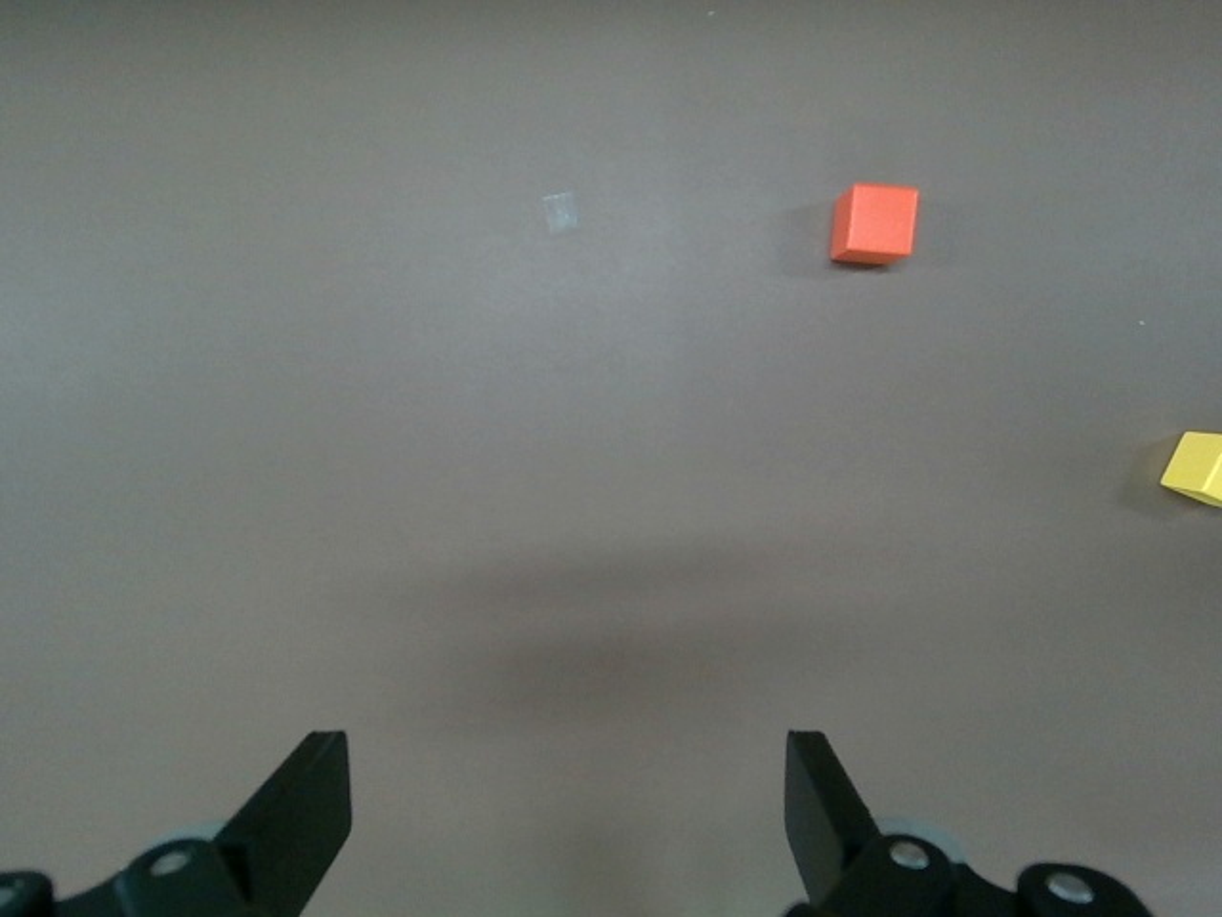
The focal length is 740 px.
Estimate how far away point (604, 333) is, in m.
0.61
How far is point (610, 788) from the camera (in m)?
0.66
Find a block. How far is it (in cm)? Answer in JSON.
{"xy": [875, 214], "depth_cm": 55.0}
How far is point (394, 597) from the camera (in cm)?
63.6
